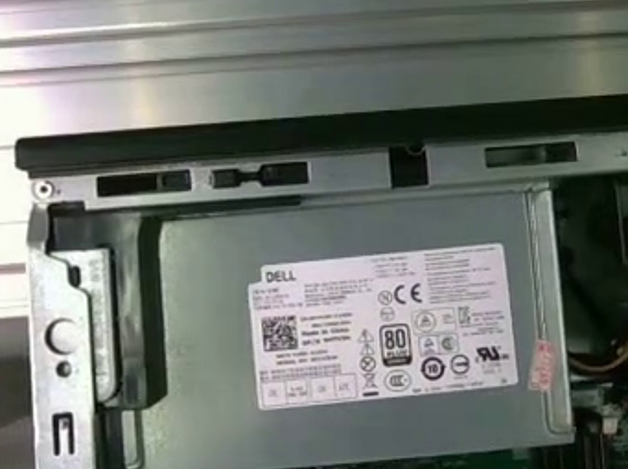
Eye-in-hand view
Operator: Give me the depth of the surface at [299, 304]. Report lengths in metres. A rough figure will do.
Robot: 0.22 metres
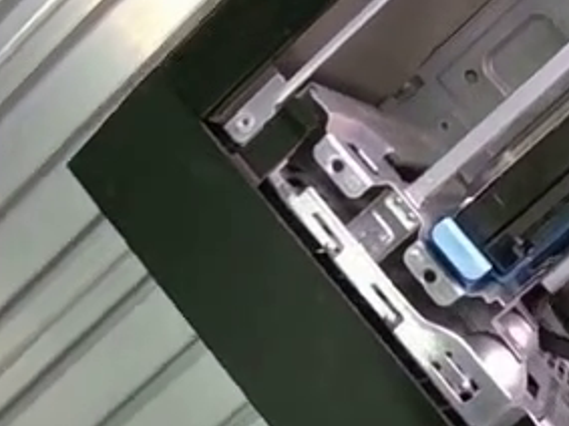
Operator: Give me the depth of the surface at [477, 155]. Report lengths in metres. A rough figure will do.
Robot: 0.20 metres
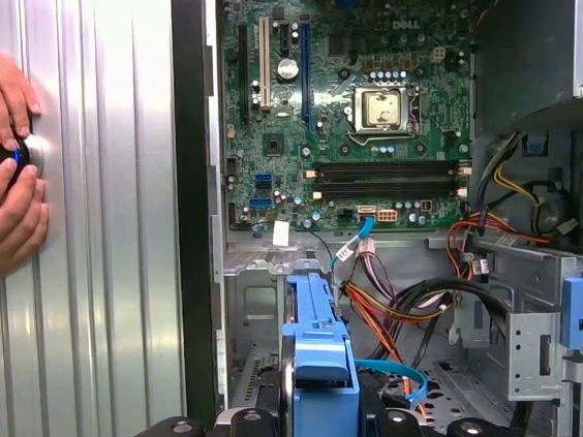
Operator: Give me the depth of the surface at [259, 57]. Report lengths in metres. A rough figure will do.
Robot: 0.41 metres
